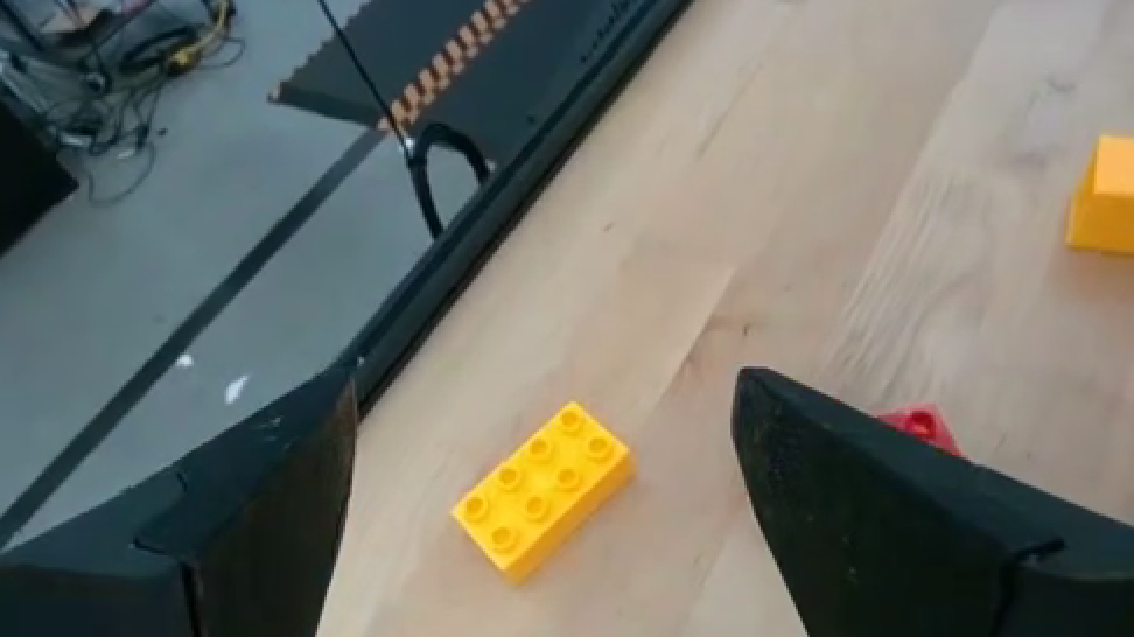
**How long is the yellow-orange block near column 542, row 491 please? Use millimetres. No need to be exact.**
63 mm

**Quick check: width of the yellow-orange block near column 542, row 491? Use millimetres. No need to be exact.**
34 mm

